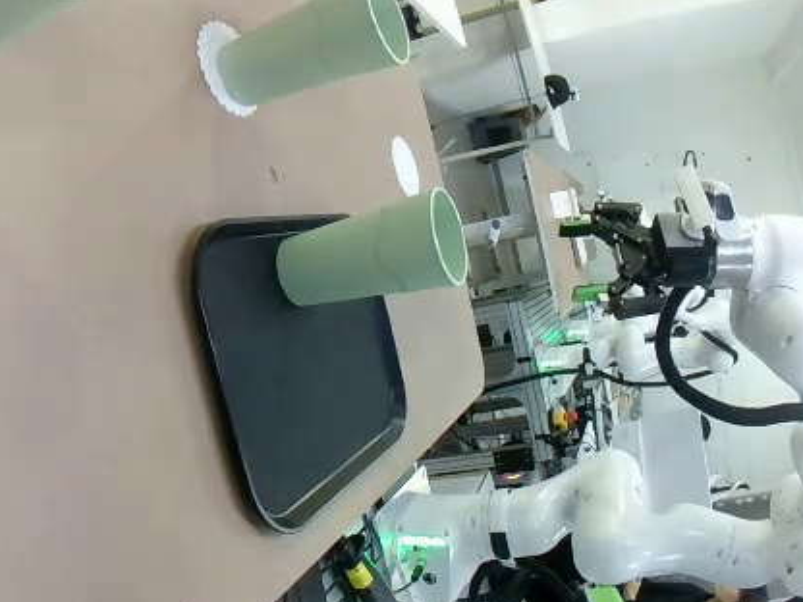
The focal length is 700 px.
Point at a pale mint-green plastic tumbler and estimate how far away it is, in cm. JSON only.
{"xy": [406, 246], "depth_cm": 56.2}
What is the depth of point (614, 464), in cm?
101.9
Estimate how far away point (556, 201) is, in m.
2.550
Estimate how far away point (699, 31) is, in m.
3.578
